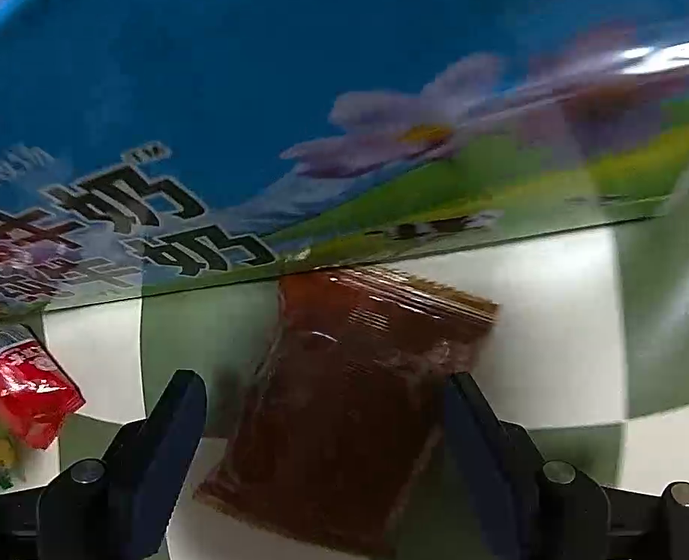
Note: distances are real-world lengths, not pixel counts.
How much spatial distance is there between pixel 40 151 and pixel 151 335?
0.099 meters

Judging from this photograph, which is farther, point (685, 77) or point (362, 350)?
point (362, 350)

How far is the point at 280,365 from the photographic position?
12.7cm

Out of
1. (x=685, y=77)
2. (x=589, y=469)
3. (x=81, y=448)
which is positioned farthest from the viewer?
(x=81, y=448)

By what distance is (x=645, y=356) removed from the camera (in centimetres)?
10.8

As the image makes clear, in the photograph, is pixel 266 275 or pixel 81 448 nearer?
pixel 266 275

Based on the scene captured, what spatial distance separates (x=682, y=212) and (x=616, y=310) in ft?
0.119

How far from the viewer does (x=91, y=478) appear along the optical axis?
6.9cm

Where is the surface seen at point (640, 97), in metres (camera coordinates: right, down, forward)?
(0.051, -0.030, 0.062)

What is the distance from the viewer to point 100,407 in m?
0.160

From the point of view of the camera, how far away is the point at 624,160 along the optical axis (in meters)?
0.082

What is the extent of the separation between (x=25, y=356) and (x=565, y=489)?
195 mm

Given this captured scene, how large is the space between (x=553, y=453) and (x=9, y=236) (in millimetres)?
151

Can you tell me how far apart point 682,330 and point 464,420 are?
0.072 m

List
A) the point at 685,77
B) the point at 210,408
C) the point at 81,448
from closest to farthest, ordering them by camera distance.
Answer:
1. the point at 685,77
2. the point at 210,408
3. the point at 81,448

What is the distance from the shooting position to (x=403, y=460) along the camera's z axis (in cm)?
11.9

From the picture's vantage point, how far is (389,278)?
125 millimetres

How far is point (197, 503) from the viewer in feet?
0.455

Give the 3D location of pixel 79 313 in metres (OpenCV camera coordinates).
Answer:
(-0.104, 0.014, 0.162)

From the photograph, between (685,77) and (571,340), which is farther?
(571,340)

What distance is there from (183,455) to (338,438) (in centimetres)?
4.5

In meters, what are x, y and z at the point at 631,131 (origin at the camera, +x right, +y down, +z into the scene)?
(0.054, -0.027, 0.072)

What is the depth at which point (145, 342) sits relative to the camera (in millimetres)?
150
